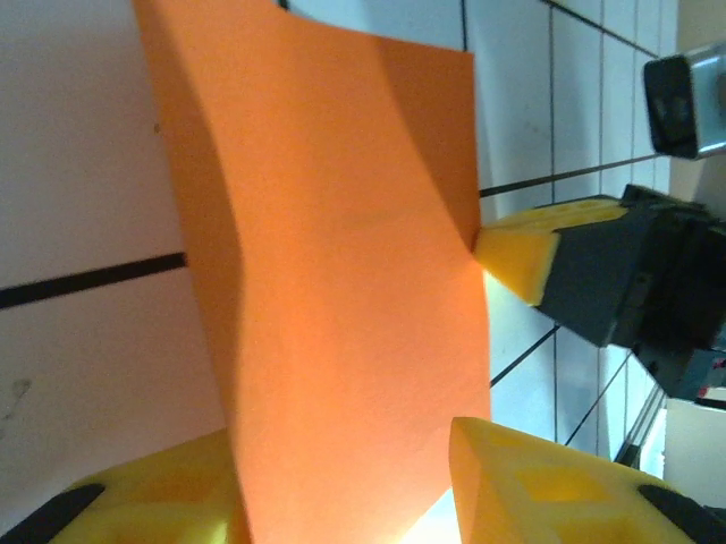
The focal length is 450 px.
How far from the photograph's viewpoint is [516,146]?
23.8 cm

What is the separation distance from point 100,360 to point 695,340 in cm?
19.5

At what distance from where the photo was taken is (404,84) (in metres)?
0.166

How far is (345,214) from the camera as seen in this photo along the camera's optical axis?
5.89 inches

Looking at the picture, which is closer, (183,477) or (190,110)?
(183,477)

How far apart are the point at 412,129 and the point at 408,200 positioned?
0.088ft

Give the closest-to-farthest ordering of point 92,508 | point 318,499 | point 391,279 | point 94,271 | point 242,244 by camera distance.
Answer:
point 92,508 → point 94,271 → point 242,244 → point 318,499 → point 391,279

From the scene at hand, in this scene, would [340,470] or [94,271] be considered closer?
[94,271]

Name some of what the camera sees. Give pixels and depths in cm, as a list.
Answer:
- tiles (85, 147): 9.3 cm

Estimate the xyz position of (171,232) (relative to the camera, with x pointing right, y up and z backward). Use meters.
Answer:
(-0.045, 0.010, -0.108)

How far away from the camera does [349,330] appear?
0.155 metres

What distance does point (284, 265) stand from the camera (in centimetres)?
13.3

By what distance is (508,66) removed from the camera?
226 mm

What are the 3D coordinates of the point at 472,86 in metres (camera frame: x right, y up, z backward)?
(0.050, 0.085, -0.201)

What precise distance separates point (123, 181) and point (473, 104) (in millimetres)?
157

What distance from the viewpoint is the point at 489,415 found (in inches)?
9.39

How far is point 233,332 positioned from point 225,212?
0.032 metres

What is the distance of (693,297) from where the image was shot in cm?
17.1
